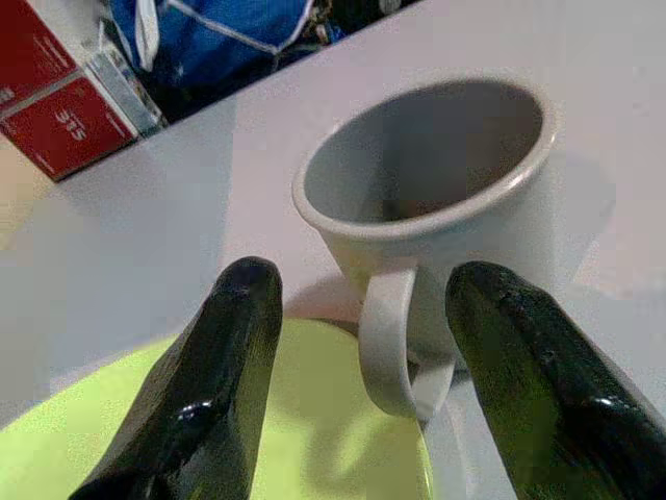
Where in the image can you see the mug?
(442, 207)

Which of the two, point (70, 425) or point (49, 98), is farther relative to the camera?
point (49, 98)

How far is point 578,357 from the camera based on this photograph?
0.062 metres

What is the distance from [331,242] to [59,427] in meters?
0.178

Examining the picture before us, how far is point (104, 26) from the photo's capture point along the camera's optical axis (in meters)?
0.630

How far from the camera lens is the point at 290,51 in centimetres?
64.4

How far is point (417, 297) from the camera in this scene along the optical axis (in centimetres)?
12.5

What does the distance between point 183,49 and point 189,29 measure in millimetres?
28

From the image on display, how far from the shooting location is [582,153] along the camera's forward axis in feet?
0.669

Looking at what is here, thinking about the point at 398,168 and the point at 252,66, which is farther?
the point at 252,66

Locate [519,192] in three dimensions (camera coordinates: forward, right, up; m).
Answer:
(0.109, 0.048, 0.013)

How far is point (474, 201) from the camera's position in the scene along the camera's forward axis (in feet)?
0.346

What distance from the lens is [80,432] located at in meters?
0.198

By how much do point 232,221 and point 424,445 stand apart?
8.39 inches

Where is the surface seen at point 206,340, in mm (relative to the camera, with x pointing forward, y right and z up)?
(68, -20, -15)

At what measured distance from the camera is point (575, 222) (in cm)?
17.8

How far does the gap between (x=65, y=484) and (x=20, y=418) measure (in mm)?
57

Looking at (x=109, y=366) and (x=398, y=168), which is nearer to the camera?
(x=398, y=168)
